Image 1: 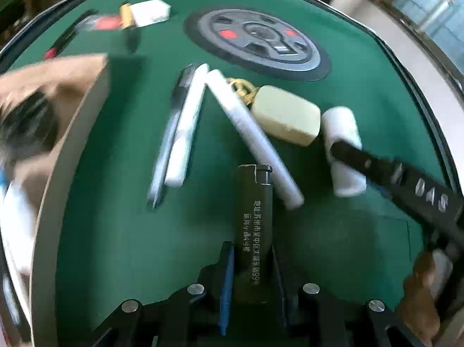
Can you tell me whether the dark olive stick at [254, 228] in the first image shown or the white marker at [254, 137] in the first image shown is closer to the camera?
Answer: the dark olive stick
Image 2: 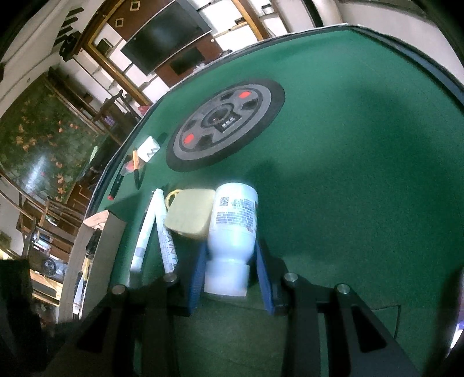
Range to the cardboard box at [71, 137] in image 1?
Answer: about 9.5 cm
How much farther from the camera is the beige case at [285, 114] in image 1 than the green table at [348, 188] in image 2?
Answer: 5.8 cm
